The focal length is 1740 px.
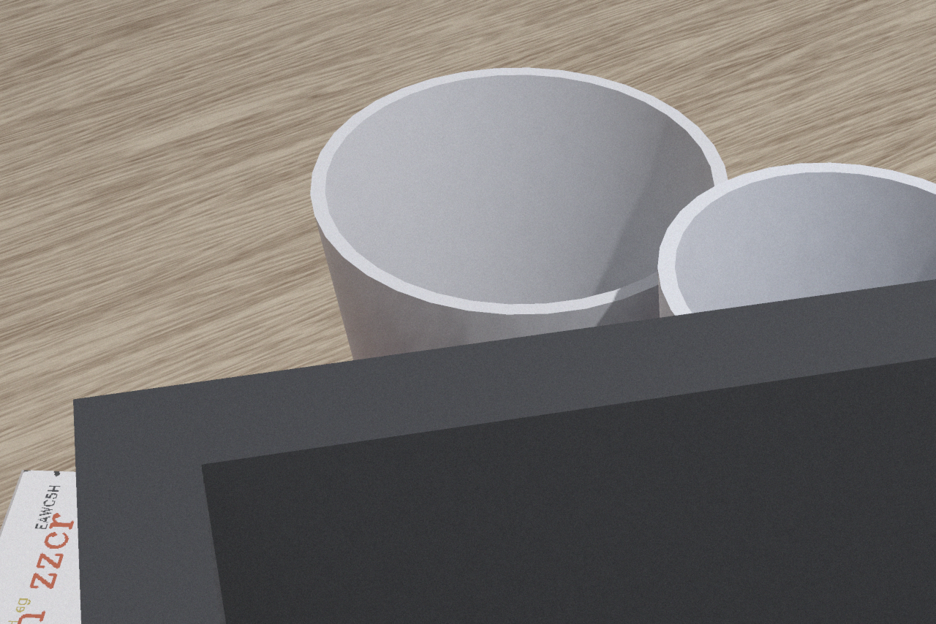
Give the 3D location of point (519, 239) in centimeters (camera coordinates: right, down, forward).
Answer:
(1.2, -1.7, 41.1)

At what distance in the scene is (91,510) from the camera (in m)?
0.180

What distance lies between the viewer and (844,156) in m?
1.724

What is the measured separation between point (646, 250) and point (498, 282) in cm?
4.1

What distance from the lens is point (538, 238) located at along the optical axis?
41.1cm

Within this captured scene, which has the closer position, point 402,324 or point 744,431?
point 744,431

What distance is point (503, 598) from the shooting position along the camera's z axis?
0.686 ft

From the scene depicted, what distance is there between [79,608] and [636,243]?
0.157m

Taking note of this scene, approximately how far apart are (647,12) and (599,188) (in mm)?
1582

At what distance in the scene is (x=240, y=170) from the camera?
1.718m

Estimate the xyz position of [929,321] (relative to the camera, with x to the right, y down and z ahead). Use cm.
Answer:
(5.3, 0.1, 20.2)

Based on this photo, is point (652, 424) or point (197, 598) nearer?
point (197, 598)

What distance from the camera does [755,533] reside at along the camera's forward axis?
0.210 meters

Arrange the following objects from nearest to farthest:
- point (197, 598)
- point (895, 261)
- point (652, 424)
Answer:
point (197, 598), point (652, 424), point (895, 261)

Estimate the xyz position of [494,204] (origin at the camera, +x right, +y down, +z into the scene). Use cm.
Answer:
(0.6, -2.5, 40.6)

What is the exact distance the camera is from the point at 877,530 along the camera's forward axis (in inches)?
8.45

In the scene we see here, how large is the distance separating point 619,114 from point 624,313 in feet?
0.228

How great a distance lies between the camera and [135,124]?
1.782 meters

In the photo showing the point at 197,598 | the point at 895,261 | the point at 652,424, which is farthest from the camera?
the point at 895,261

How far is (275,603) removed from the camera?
0.202m

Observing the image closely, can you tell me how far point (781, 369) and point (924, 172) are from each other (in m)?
1.569

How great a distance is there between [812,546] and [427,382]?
0.180ft
